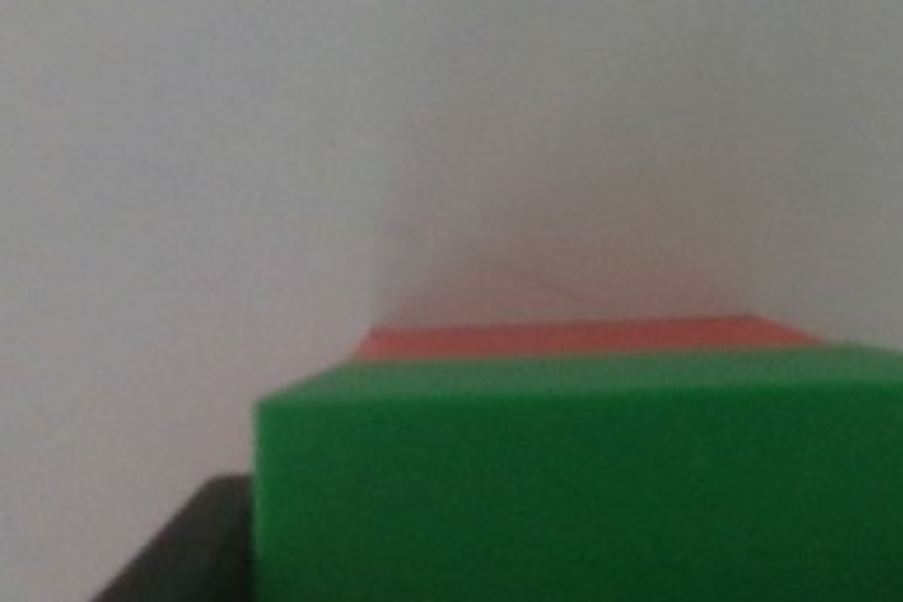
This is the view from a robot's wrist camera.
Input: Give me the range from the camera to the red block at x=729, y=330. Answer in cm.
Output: 19.6
